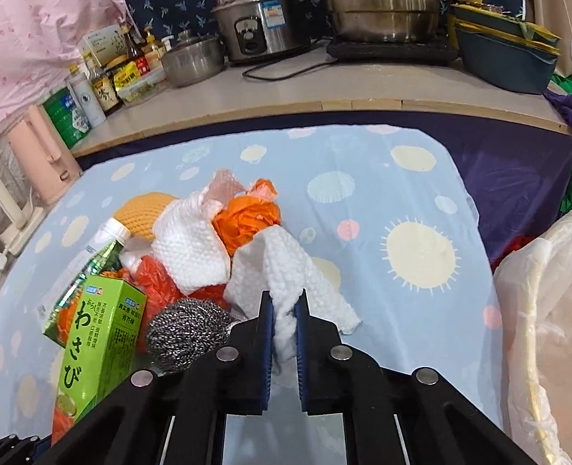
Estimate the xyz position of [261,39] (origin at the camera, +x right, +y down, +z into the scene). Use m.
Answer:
(-0.060, -0.473, 0.557)

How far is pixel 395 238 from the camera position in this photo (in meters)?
0.213

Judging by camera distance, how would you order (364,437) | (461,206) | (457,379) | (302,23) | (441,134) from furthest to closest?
(302,23) → (441,134) → (461,206) → (457,379) → (364,437)

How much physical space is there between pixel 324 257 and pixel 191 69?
0.668 meters

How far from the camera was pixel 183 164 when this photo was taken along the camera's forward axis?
369 millimetres

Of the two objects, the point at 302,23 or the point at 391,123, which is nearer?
the point at 391,123

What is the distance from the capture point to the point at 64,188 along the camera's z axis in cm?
52.3

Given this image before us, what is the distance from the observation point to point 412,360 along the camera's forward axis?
0.149 metres

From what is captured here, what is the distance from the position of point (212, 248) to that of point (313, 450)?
14.3 cm

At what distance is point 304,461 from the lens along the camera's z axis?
4.68 inches

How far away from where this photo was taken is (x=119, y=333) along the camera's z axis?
0.451 feet

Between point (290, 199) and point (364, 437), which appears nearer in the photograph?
point (364, 437)

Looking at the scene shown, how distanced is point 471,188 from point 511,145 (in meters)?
0.132

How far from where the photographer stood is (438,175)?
260 mm

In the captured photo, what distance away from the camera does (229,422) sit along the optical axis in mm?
142

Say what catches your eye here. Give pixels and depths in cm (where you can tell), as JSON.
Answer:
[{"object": "steel scourer", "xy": [187, 331], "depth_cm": 14.1}, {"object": "bench", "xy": [412, 199], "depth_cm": 23.9}, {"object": "lined bin", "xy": [568, 324]}]

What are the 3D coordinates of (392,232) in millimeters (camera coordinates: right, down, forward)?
(88, 0, 218)

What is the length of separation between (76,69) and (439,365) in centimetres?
122.1
